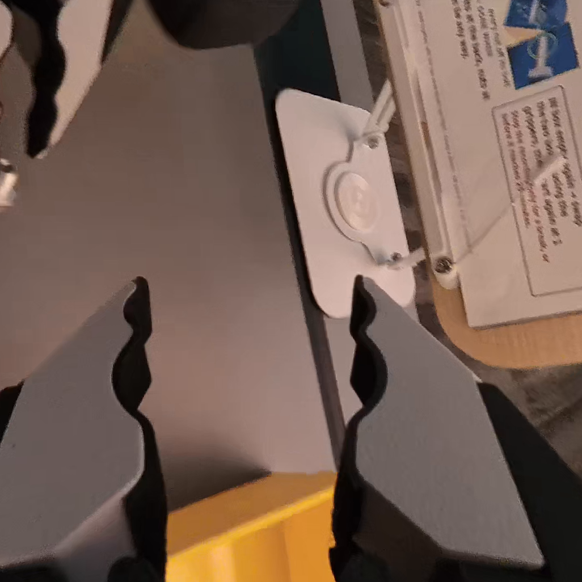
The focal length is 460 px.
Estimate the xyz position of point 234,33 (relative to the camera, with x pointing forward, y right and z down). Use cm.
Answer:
(12.4, -1.6, -6.7)

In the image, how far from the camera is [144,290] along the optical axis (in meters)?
0.125

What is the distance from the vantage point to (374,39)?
2.088 metres

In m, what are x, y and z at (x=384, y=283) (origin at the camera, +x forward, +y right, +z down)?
(0.502, 0.097, -0.006)

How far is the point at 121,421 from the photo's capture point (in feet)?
0.259

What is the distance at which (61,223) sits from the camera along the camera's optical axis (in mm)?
287

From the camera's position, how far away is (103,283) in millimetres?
298

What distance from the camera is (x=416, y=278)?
74.56 inches

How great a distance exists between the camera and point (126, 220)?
0.319 meters

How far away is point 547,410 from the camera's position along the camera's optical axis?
247.8 centimetres

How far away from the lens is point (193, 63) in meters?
0.390
